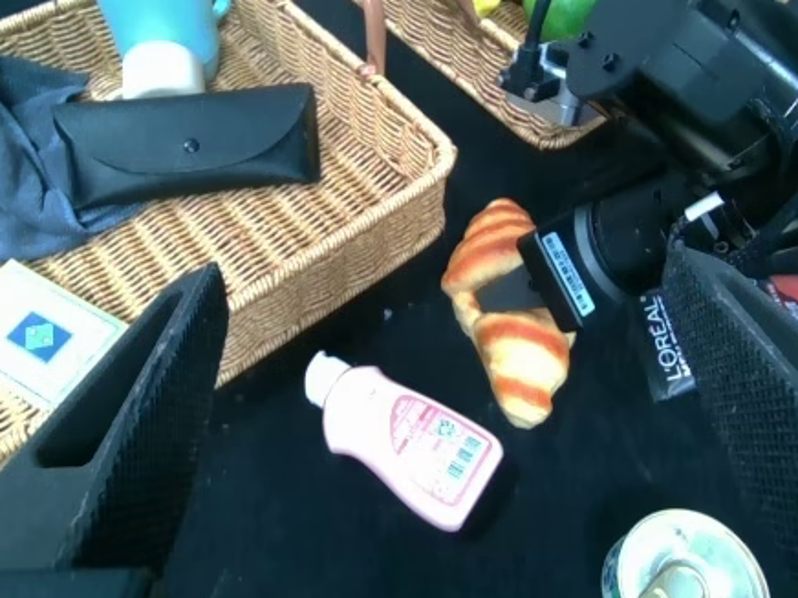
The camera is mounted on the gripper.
Input: Sliding the croissant straight sideways out of the frame, which way is the shorter trip, right or left?
Output: Right.
Input: Is the pink plastic bottle @ 427,450 the wrong answer to 'which is more to the left in this image, the pink plastic bottle @ 427,450 or the green lime?'
Output: No.
Input: If the wrist turned the camera away from the green lime, would it be turning left or right?
Output: Left.
Input: Which half, top or bottom, does the croissant occupy after the frame is given a three-quarter turn clockwise?
Output: Top.
